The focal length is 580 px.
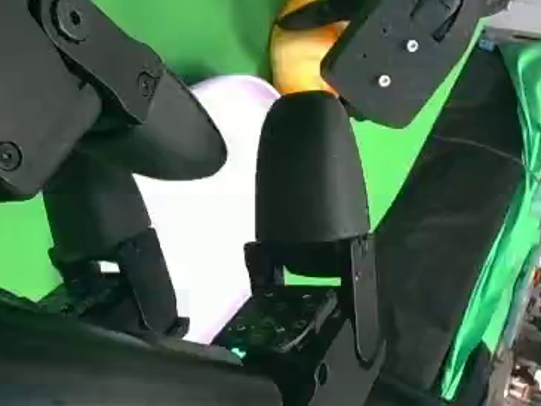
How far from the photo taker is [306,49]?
394mm

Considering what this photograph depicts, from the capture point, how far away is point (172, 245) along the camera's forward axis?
366 millimetres

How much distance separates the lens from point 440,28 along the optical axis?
315 millimetres

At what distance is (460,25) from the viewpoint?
317 millimetres

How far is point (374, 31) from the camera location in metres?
0.300

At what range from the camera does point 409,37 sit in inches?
12.14

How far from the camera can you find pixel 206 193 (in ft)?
1.265

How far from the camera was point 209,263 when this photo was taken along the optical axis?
1.329 ft

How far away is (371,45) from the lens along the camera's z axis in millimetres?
301
